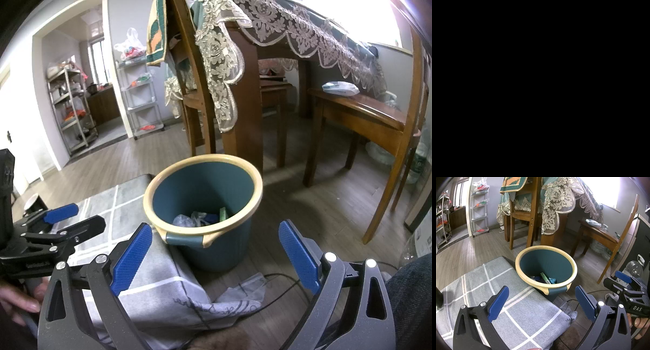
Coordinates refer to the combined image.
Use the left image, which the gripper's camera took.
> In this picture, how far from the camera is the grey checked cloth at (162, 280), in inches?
About 8.5 inches.
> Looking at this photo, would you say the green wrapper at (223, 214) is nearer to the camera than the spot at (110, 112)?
Yep.
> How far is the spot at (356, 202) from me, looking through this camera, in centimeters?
About 53.6 centimeters.
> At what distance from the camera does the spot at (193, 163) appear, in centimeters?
About 45.2 centimeters.
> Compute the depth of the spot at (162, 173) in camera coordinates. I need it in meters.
About 0.415 meters.
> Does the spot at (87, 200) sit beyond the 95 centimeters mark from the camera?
Nope.
